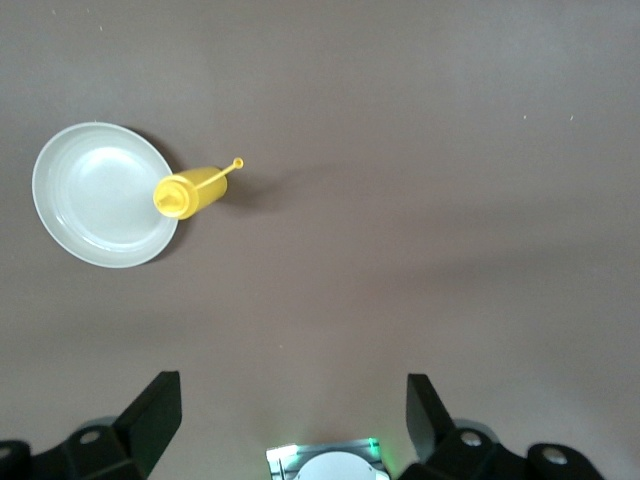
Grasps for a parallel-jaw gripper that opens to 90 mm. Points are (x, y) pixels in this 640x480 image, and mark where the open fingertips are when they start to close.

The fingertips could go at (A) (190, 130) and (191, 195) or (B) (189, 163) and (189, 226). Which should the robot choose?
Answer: B

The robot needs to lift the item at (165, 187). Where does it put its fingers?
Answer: [[188, 164], [191, 225]]

